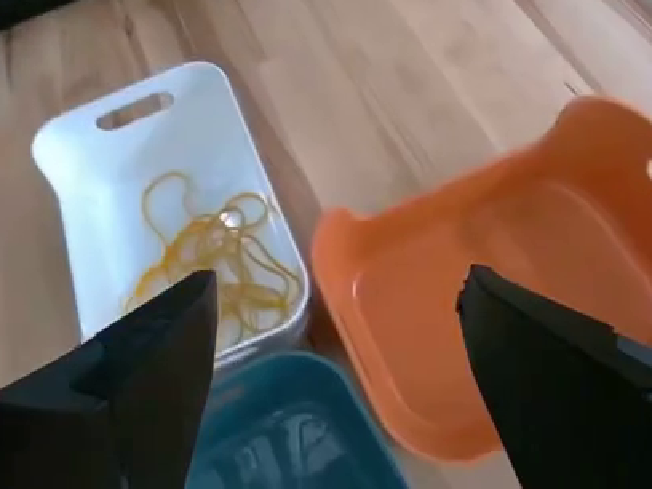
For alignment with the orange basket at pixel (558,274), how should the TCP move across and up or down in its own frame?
Right by 0.156m / down by 0.104m.
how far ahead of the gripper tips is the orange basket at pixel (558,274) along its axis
0.199m.
